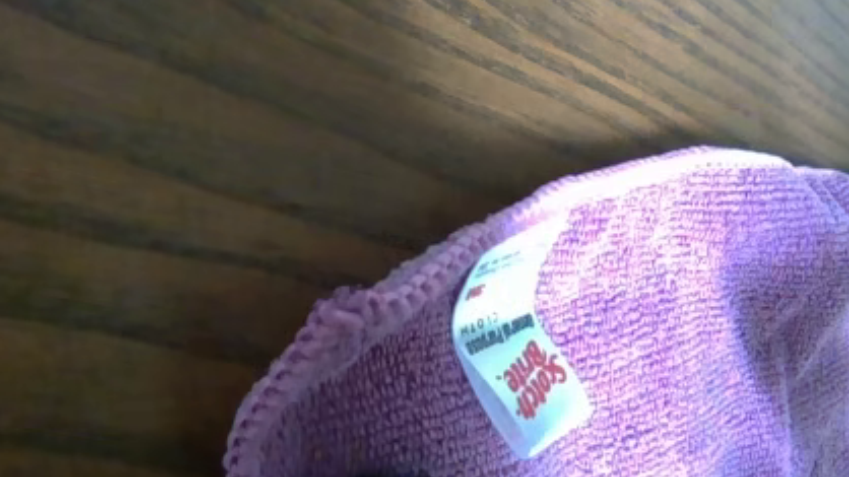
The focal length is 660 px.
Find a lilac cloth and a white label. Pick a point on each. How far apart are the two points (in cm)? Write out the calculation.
Lilac cloth: at (780, 303), depth ≈ 15.7 cm
White label: at (518, 372), depth ≈ 10.9 cm
Offset across the image ≈ 7.3 cm
Depth offset = 15.7 - 10.9 = 4.8 cm
Total distance = √(offset across the image² + depth offset²) = √(7.3² + 4.8²) = 8.7 cm
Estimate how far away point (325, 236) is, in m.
0.09
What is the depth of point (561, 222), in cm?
11.5
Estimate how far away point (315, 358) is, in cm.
8.8
